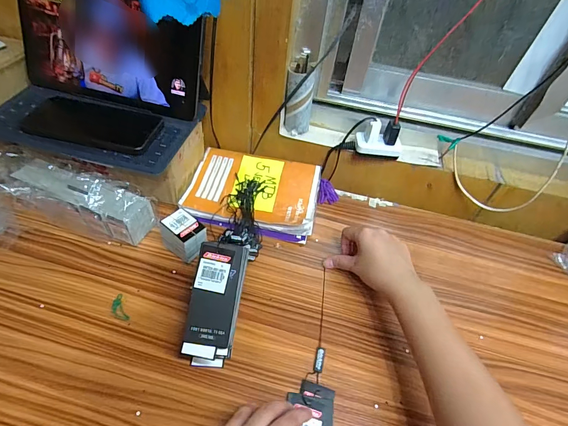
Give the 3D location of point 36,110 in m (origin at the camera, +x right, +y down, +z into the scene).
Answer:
(-0.350, -0.145, 0.459)

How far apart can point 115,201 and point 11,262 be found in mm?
154

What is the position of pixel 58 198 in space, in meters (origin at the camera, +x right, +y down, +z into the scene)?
(-0.288, -0.018, 0.417)

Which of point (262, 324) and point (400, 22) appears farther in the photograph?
point (400, 22)

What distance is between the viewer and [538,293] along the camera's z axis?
474 mm

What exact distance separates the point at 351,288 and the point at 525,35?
1.372 feet

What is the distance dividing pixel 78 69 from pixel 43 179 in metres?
0.169

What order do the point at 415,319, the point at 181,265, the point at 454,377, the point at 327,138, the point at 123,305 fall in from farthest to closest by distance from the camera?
the point at 327,138
the point at 181,265
the point at 123,305
the point at 415,319
the point at 454,377

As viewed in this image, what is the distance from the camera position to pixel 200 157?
22.14 inches

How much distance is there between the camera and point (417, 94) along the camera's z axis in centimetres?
52.9

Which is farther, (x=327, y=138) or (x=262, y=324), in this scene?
(x=327, y=138)

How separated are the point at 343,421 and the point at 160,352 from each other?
21.2 centimetres

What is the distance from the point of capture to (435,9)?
1.516ft

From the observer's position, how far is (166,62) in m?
0.456

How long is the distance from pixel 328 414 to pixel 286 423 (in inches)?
2.67

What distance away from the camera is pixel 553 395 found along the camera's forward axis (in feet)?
1.261

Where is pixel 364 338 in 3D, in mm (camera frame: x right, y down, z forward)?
(98, 154, 413)

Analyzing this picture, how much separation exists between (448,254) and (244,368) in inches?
13.36

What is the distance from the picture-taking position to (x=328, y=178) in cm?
57.8

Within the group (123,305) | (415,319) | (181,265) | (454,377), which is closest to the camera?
(454,377)

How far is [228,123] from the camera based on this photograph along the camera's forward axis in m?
0.573

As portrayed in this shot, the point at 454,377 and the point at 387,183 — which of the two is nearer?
the point at 454,377

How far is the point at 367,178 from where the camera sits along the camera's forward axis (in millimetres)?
584
